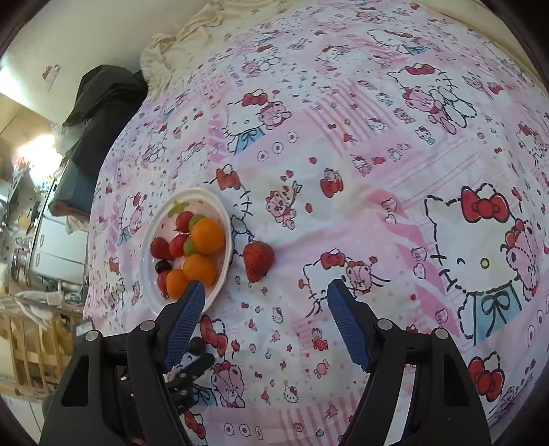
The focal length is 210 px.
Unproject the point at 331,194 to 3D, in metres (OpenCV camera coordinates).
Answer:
(0.066, -0.034, 0.204)

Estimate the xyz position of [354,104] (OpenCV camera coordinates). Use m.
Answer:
(0.104, -0.145, 0.203)

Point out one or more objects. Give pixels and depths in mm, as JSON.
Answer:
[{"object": "dark grape", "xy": [196, 344], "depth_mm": 223}, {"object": "loose strawberry", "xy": [258, 260], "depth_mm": 205}]

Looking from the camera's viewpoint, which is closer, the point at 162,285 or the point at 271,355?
the point at 271,355

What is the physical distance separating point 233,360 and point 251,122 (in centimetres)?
31.9

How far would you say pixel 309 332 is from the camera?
167mm

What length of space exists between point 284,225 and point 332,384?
167 millimetres

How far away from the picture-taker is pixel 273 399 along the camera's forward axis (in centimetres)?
15.3

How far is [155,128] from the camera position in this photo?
50.2cm

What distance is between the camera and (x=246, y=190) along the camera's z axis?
26.2 centimetres

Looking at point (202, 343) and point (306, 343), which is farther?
point (202, 343)

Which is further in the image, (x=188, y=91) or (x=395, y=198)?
(x=188, y=91)

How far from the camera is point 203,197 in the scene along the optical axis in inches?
11.51

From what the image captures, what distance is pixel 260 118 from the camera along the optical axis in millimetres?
284

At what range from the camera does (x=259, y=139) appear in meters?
0.269

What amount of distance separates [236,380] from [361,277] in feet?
0.562

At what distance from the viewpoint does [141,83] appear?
2.730ft

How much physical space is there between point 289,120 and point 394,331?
0.858ft
